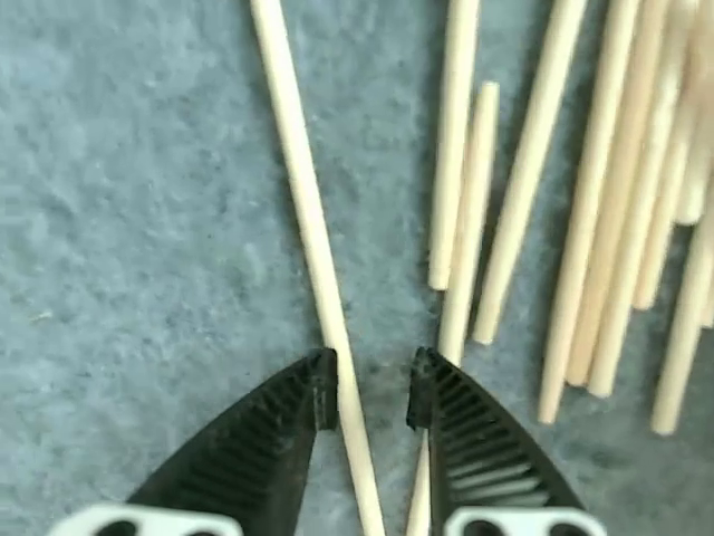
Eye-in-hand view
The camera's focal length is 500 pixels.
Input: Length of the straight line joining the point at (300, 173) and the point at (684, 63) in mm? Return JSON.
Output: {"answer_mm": 84}
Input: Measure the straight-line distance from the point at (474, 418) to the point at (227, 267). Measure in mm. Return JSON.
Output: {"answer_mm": 64}
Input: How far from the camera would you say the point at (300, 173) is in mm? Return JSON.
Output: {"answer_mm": 110}
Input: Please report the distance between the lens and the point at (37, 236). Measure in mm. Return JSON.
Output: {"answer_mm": 113}
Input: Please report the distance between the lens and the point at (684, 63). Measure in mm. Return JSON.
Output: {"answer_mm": 104}
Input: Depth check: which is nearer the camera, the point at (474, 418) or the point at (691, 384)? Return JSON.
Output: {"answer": "point at (474, 418)"}
